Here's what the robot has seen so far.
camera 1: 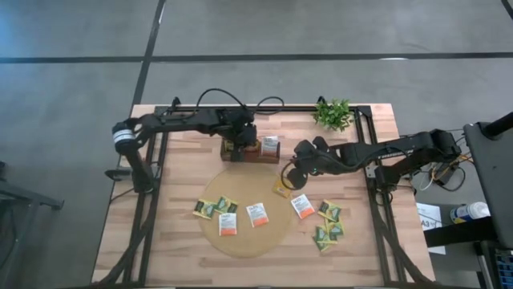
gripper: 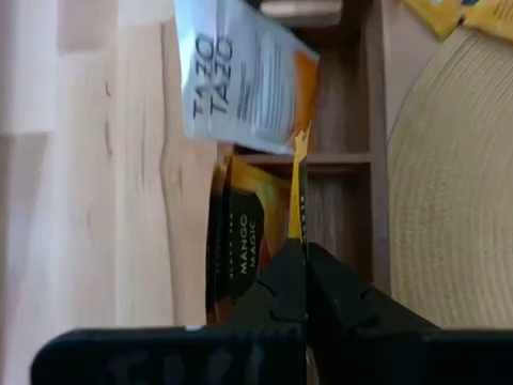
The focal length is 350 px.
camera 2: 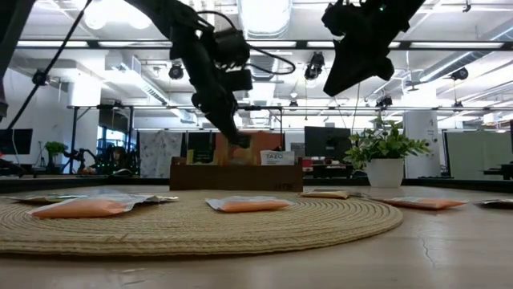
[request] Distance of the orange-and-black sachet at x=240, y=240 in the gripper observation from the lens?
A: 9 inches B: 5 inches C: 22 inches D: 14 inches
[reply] B
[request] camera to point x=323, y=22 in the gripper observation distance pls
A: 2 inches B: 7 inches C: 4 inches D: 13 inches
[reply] B
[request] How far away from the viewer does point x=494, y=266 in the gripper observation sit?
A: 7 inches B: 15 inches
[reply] A
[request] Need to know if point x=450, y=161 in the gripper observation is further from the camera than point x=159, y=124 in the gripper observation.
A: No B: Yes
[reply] A
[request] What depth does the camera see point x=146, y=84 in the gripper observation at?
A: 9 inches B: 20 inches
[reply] A
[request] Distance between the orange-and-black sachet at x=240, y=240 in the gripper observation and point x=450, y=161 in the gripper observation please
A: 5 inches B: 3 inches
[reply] A
